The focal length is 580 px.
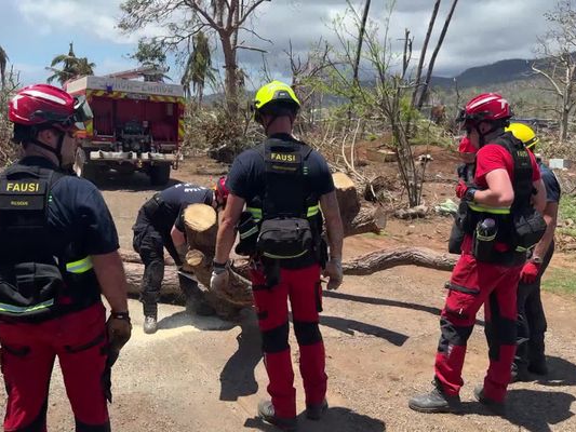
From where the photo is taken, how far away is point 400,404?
393 cm

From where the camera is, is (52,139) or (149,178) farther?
(149,178)

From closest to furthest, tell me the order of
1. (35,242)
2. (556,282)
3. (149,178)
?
(35,242)
(556,282)
(149,178)

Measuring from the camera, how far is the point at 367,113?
10.6 m

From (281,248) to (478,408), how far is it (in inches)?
70.5

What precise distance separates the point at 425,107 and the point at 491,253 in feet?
32.6

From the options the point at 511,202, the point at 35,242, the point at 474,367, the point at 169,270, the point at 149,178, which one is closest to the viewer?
the point at 35,242

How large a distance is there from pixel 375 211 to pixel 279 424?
10.3 feet

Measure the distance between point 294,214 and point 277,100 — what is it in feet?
2.15

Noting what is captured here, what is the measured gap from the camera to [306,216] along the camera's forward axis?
11.3 ft

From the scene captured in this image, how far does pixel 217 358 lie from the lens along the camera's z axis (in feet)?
14.9

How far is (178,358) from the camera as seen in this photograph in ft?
14.7

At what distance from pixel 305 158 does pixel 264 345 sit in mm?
1130

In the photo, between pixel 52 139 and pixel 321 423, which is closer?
pixel 52 139

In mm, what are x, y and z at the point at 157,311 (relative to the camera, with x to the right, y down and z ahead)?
(-1180, 863, 5269)

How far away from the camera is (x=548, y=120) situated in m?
29.0

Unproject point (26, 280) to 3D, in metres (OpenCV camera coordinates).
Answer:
(-1.05, 0.26, 2.34)

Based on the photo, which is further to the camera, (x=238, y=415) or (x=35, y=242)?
(x=238, y=415)

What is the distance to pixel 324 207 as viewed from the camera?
11.4 ft

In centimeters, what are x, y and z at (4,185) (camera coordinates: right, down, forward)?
(-113, -12, 233)

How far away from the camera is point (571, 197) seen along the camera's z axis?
13053mm

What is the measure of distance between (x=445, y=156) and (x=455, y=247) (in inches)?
588

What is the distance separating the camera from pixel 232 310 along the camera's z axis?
5185mm
